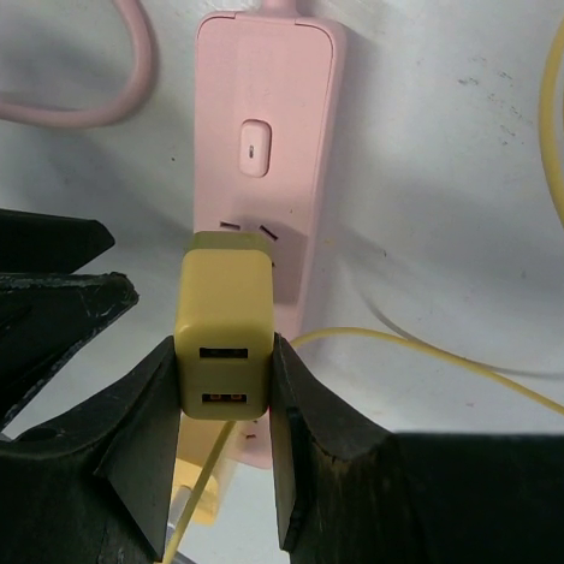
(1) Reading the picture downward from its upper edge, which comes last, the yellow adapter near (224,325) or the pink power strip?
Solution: the yellow adapter
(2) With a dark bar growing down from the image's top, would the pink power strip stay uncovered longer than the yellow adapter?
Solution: no
